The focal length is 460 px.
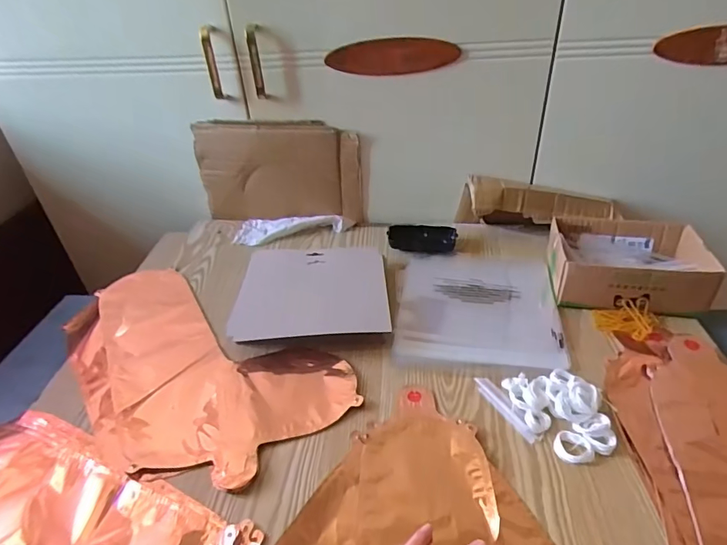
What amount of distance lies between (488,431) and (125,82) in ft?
4.057

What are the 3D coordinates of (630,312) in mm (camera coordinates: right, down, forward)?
(341, 52, 584)

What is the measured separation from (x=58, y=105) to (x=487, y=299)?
3.427 ft

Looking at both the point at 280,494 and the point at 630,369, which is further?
the point at 630,369

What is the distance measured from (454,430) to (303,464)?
0.513 feet

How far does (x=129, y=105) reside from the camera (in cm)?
120.9

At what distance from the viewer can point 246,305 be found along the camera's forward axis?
61.2cm

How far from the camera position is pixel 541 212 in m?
0.751

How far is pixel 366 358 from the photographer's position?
561mm

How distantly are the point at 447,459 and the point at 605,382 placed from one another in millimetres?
209

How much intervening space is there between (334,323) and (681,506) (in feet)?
1.303

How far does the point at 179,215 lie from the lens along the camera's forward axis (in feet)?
4.769

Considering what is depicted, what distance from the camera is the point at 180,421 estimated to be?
0.500 meters

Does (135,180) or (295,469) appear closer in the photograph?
(295,469)

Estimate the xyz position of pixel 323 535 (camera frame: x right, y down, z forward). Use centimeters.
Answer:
(-3.5, 22.9, 39.7)

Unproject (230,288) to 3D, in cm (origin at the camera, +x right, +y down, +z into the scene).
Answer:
(-20.2, 2.4, 69.5)

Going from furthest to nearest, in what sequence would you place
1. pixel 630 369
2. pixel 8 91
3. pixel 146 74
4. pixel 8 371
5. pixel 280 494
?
pixel 146 74 → pixel 8 91 → pixel 8 371 → pixel 630 369 → pixel 280 494

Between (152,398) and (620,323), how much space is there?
1.903 feet

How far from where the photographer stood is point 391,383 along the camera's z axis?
529 mm

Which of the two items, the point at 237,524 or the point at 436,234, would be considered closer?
the point at 237,524

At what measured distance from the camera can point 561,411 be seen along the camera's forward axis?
18.49 inches

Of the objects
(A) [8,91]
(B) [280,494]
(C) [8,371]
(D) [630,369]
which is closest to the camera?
(B) [280,494]

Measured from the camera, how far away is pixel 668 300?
1.898 ft
